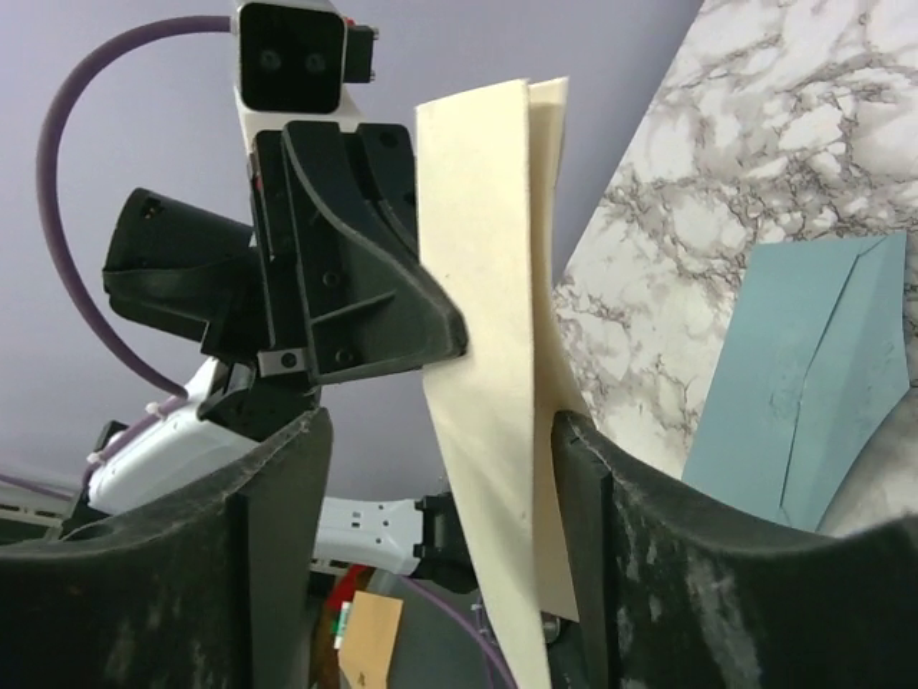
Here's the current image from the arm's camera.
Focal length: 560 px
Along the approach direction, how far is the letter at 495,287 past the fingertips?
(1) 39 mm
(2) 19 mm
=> 2
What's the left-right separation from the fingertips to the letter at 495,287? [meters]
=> Right: 0.014 m.
